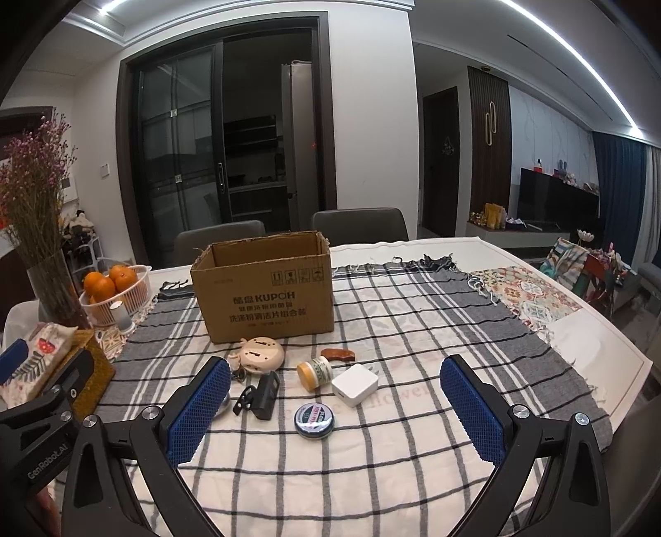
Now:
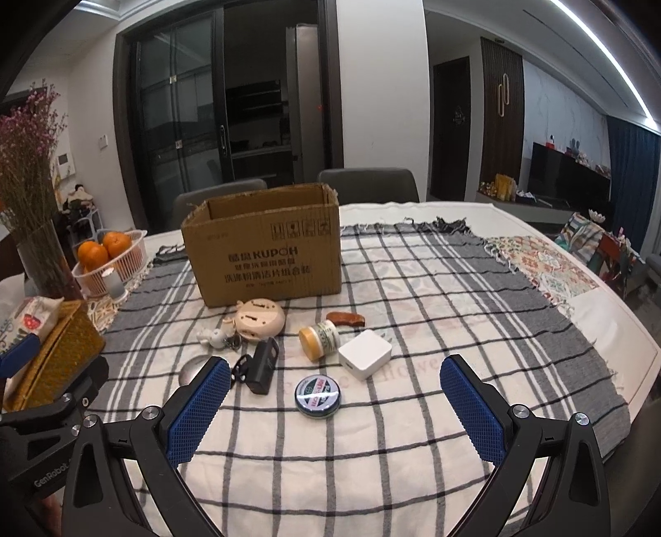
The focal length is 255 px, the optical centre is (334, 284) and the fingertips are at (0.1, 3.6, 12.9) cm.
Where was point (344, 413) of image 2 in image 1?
[337, 434]
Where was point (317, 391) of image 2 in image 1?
[313, 416]
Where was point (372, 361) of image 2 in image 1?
[361, 390]
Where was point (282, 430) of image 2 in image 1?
[283, 449]
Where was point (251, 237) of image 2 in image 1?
[253, 283]
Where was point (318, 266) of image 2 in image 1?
[313, 308]
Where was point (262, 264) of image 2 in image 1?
[263, 306]
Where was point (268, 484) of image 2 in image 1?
[272, 494]
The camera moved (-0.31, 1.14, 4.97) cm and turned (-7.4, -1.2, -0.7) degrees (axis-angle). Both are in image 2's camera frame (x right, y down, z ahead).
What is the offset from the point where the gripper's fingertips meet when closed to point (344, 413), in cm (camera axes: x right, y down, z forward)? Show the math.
Same point in image 1: (337, 434)
Lens distortion: too large to triangulate
Estimated depth: about 24.6 cm
Right of the camera: about 1.0 cm
Down from the camera: about 13.6 cm
Offset = (right, down, depth) - fingertips = (1.0, 13.6, 24.6) - (0.1, 3.6, 12.9) = (0.9, 10.0, 11.7) cm
Between the fingers? no
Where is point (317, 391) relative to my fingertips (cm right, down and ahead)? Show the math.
Same point in image 1: (313, 416)
Lens distortion: too large to triangulate
Estimated depth: about 25.0 cm
Right of the camera: about -1.8 cm
Down from the camera: about 11.2 cm
Offset = (right, down, depth) - fingertips = (-1.8, 11.2, 25.0) - (0.1, 3.6, 12.9) = (-1.9, 7.6, 12.1) cm
Between the fingers? no
